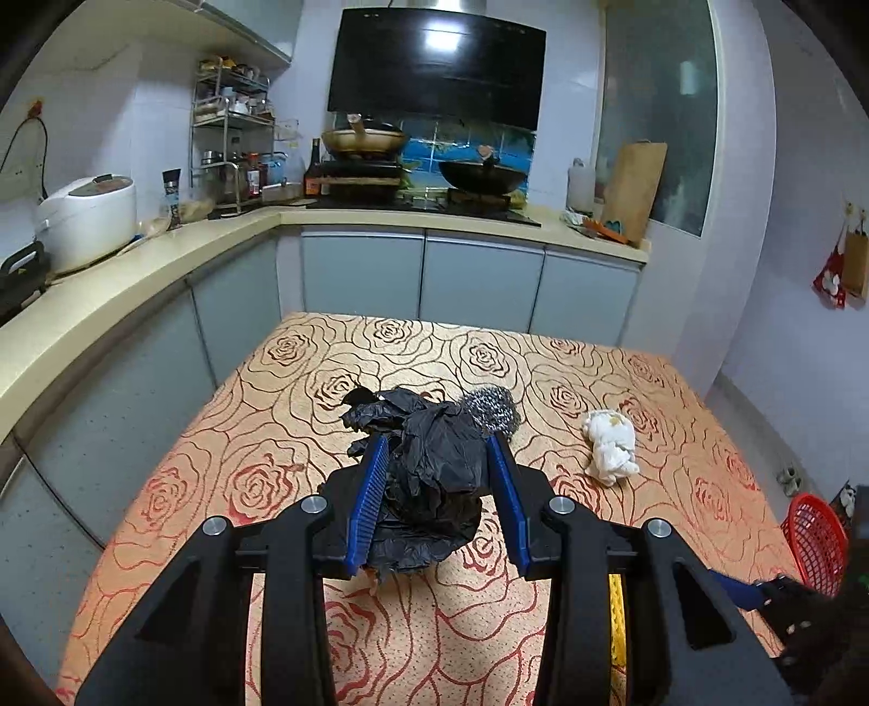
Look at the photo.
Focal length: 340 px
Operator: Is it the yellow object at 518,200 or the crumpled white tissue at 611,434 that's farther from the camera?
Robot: the yellow object
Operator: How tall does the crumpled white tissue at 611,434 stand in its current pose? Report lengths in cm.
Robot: approx. 4.2 cm
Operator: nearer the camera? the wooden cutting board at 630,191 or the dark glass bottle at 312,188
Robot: the wooden cutting board
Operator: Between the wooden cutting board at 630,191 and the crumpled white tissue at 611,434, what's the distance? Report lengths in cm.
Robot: approx. 109.1 cm
